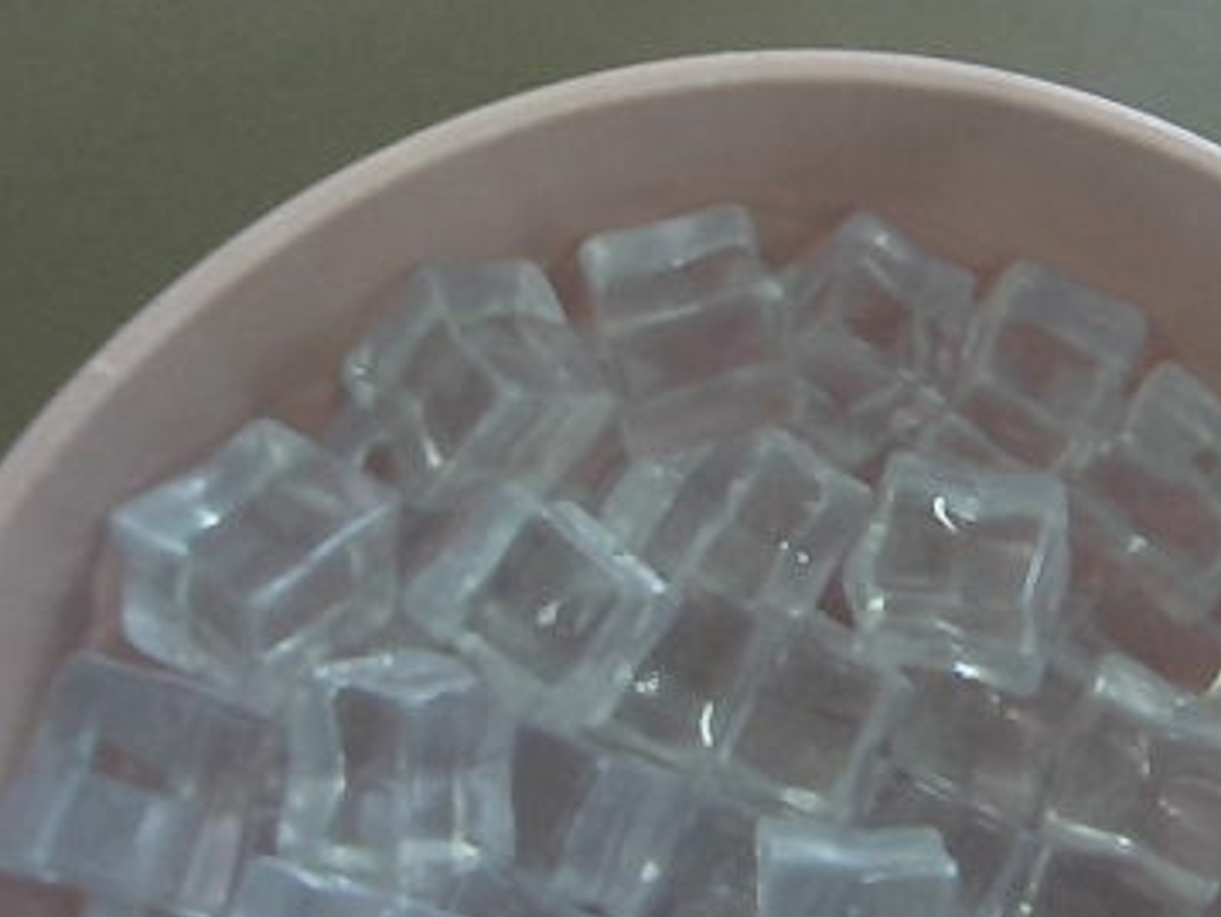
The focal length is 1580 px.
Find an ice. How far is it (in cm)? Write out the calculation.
Pixel: (134, 799)
Edge pixels: (30, 748), (244, 846)
Span in the image = √((244 − 30)² + (846 − 748)²) = 235 px
Physical span ≈ 2.6 cm
Distance from the camera = focal length × physical span ÷ span in the image = 1580 × 2.6 ÷ 235 = 17.5 cm
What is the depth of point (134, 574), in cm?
17.0
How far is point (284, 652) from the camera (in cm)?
17.4
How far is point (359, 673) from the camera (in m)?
0.181
